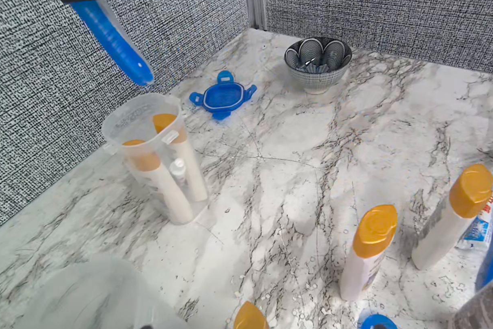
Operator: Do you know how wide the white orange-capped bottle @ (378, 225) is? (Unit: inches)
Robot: 0.9 in, roughly.
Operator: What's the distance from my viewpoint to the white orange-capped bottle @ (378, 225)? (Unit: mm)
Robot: I'd estimate 196 mm.
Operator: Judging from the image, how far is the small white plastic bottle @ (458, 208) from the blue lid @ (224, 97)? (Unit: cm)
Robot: Roughly 39.2 cm in a straight line.
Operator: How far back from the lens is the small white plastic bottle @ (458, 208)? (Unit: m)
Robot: 0.213 m from the camera.
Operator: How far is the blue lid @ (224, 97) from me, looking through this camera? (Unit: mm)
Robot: Roughly 495 mm from the viewpoint.
